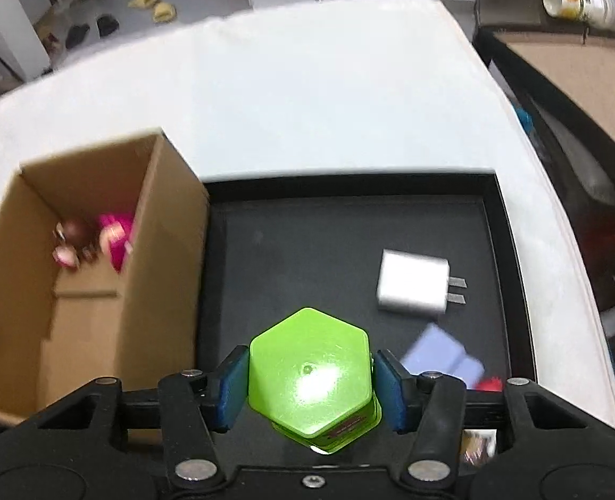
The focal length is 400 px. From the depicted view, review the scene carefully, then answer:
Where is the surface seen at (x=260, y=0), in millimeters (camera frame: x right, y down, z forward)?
(-191, -996, 1357)

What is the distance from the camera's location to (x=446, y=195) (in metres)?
0.313

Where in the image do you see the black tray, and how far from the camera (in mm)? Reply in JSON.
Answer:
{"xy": [509, 250], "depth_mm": 260}

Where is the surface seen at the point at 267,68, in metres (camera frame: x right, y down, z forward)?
(-0.050, -0.225, 0.457)

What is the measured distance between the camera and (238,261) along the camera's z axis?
31.2cm

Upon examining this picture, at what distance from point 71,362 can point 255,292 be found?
0.165 metres

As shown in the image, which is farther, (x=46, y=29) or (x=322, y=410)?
(x=46, y=29)

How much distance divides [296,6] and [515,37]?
13.60 inches

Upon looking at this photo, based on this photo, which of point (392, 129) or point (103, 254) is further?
point (392, 129)

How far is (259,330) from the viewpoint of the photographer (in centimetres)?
28.2

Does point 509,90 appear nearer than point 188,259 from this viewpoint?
No

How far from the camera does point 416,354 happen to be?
0.218 meters

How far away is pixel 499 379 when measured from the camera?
239 mm

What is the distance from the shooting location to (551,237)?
282 mm

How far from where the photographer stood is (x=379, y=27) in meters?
0.482

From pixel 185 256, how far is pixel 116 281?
92 millimetres

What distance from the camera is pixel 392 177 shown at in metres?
0.301

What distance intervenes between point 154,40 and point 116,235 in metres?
0.457

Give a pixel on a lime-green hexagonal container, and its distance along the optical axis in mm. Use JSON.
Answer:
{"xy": [310, 373], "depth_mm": 126}
